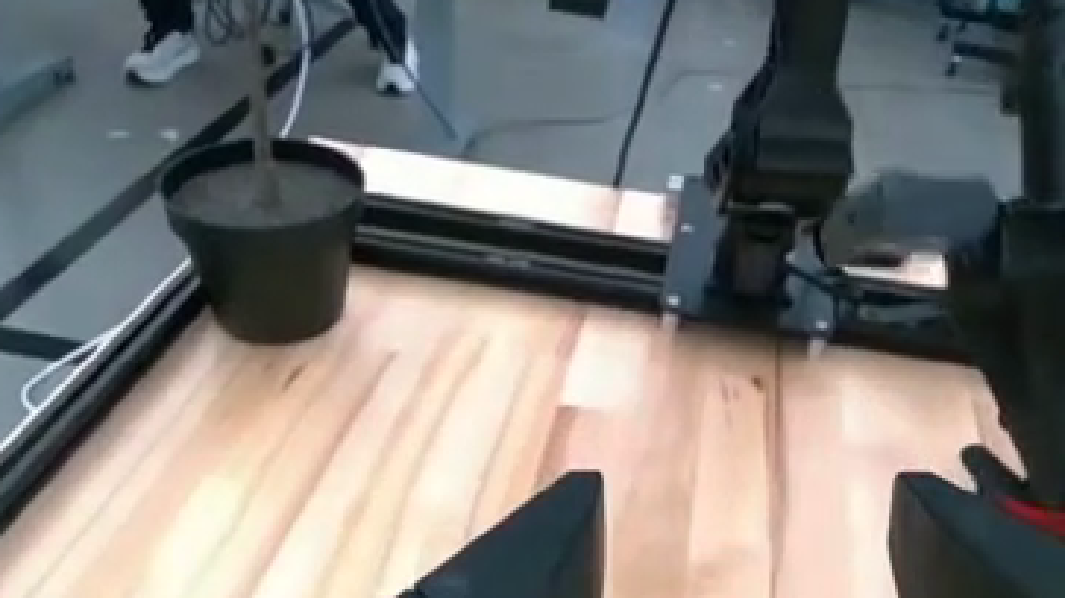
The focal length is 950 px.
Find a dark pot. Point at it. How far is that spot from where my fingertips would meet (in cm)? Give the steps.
Where the fingertips would meet: at (756, 523), depth ≈ 11.0 cm
Dark pot: at (271, 250), depth ≈ 56.4 cm
Ahead = object depth − fingertip depth = 56.4 − 11.0 = 45.4 cm
Right of the fingertips ≈ -24.6 cm
Down from the fingertips ≈ -8.3 cm
Total distance = √(ahead² + right² + down²) = √(45.4² + (-24.6)² + (-8.3)²) = 52.3 cm
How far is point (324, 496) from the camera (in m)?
0.518
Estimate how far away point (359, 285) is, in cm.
68.3
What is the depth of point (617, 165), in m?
2.796
